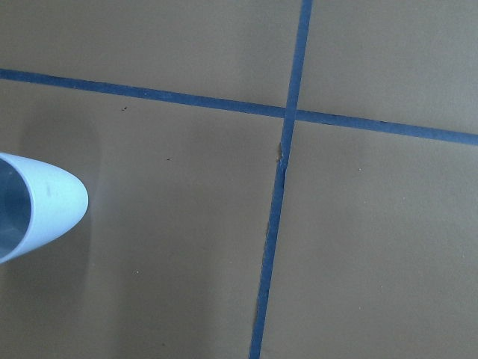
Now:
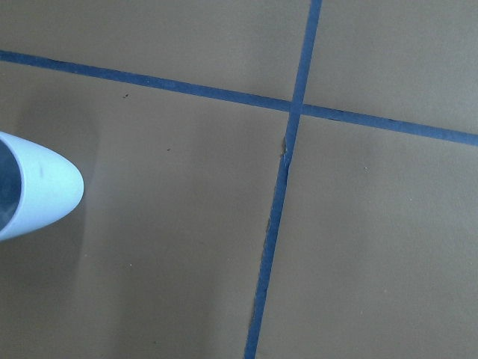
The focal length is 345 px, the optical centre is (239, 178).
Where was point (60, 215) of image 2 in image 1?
[67, 228]
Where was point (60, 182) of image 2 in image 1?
[66, 198]
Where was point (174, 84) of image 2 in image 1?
[171, 95]
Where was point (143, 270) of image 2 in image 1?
[149, 276]
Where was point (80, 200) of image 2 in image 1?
[85, 212]
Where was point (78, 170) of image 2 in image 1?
[83, 184]
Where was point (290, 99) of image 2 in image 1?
[284, 106]
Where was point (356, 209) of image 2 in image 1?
[352, 209]
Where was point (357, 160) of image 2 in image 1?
[351, 162]
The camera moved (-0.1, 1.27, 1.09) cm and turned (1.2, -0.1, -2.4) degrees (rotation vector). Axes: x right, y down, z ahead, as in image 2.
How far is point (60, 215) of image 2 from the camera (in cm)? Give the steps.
In image 1: (67, 228)
Lens distortion: small
Corrected for the turn = (67, 228) rotated by (-1.2, 0.1, 2.4) degrees = (65, 228)
Disparity in y = 228 - 215 = 13 px
Pixels from centre = 228 - 178 = 50 px
Depth = (focal length · move down - pixels from centre · move ahead) / disparity = (345 · 1.27 - 50 · 1.09) / 13 = (438.15 - 54.5) / 13 = 383.65 / 13 = 29.5 cm
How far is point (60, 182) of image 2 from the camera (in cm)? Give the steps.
In image 1: (66, 198)
Lens distortion: small
Corrected for the turn = (66, 198) rotated by (-1.2, 0.1, 2.4) degrees = (66, 198)
Disparity in y = 198 - 182 = 16 px
Pixels from centre = 198 - 178 = 20 px
Depth = (focal length · move down - pixels from centre · move ahead) / disparity = (345 · 1.27 - 20 · 1.09) / 16 = (438.15 - 21.8) / 16 = 416.35 / 16 = 26.0 cm
